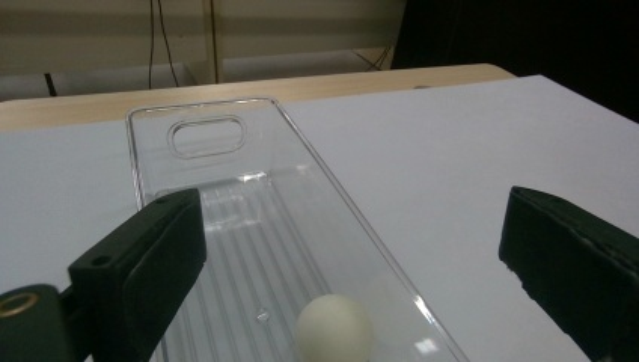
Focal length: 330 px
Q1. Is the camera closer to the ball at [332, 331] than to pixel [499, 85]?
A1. Yes.

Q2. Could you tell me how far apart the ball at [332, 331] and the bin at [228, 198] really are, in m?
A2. 0.144

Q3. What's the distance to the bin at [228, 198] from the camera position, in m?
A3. 0.261

